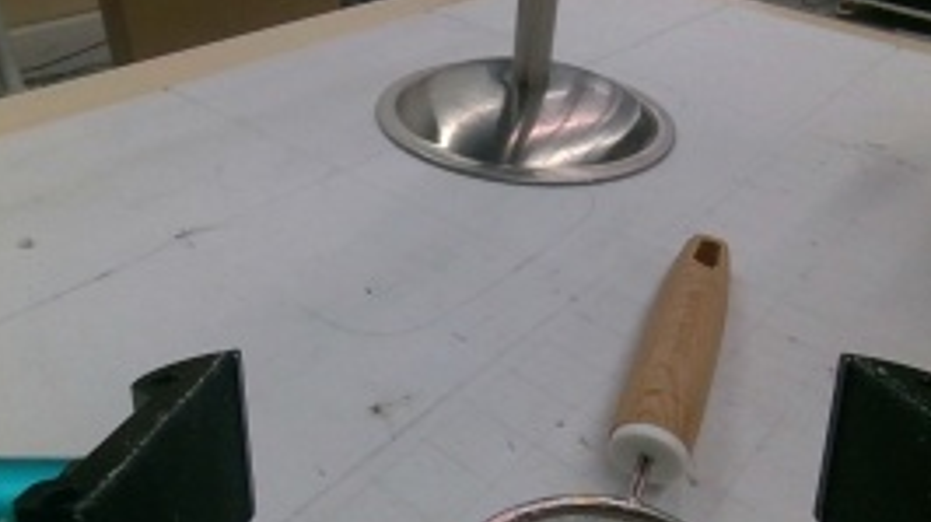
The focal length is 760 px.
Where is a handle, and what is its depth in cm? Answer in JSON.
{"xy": [659, 404], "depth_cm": 19.7}
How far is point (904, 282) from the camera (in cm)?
28.8
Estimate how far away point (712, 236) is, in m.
0.280
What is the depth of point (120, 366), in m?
0.227
